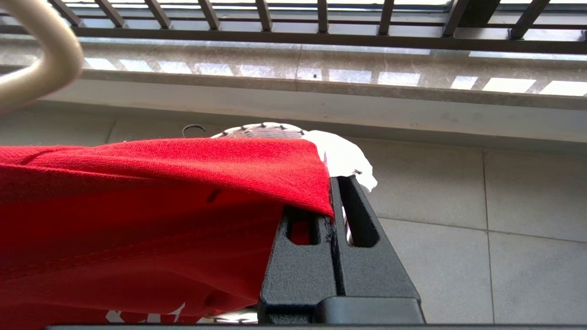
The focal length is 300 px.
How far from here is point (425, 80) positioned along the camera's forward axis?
638mm

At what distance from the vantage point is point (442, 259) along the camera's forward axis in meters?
0.757

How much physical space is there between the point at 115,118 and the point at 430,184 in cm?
108.0

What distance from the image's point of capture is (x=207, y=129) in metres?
0.995

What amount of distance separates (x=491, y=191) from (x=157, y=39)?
98.6 cm

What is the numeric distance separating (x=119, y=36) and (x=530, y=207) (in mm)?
1164

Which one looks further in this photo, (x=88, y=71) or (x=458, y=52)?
(x=88, y=71)

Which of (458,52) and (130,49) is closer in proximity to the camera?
(458,52)

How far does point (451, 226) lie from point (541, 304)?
253 mm

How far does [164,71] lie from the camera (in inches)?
29.39

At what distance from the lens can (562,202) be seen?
30.00 inches

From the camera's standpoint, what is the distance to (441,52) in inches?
25.82

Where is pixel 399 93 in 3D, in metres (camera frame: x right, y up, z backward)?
(0.231, 0.159, -0.661)

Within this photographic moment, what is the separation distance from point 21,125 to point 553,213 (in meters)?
1.771

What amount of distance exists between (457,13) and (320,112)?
0.382 m

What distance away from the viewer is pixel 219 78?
71.9 cm

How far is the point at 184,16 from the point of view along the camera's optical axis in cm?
72.7

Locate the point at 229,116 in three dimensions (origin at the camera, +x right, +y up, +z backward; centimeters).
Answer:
(-20.6, 15.0, -92.3)

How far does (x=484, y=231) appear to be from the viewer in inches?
30.15

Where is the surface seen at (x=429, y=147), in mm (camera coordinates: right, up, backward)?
(390, 50, -861)
